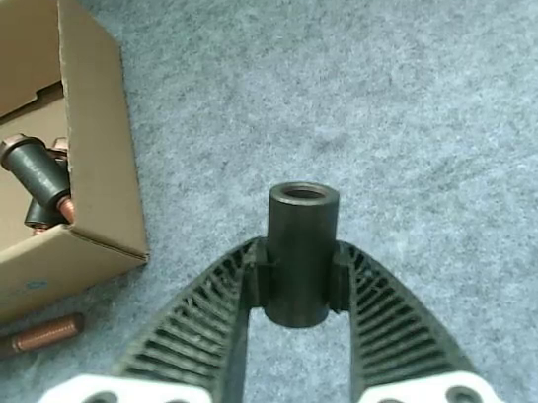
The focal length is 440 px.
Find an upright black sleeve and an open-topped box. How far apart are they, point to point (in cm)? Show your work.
Upright black sleeve: pixel (301, 236), depth ≈ 11.2 cm
Open-topped box: pixel (90, 127), depth ≈ 20.5 cm
Gap across the image ≈ 10.8 cm
Depth gap = 20.5 - 11.2 = 9.3 cm
Total distance = √(gap across the image² + depth gap²) = √(10.8² + 9.3²) = 14.3 cm
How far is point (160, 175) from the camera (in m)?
0.23
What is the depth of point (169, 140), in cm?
23.5
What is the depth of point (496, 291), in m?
0.16
